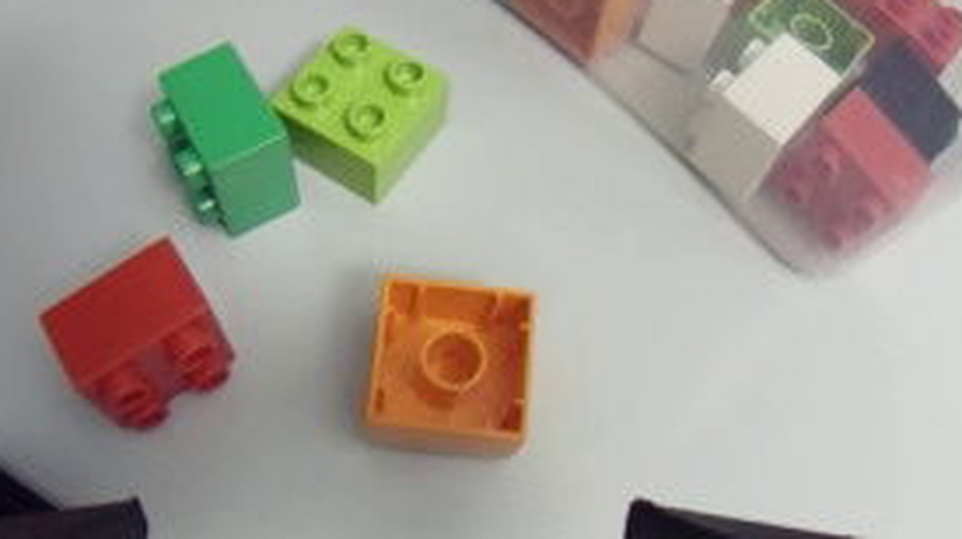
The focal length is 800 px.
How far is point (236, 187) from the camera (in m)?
0.172
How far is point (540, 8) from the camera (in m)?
0.204
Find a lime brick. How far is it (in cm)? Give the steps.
Location: (362, 106)
Edge pixels: (315, 165), (401, 55)
Apparent span = √((401 − 315)² + (165 − 55)²) = 140 px
Real span ≈ 3.4 cm
Distance from the camera = focal length × real span ÷ apparent span = 800 × 3.4 ÷ 140 = 19.4 cm
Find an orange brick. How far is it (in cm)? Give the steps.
Location: (446, 397)
Edge pixels: (442, 451), (464, 284)
Apparent span = √((464 − 442)² + (451 − 284)²) = 168 px
Real span ≈ 3.4 cm
Distance from the camera = focal length × real span ÷ apparent span = 800 × 3.4 ÷ 168 = 16.2 cm
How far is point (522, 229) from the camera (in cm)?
19.3
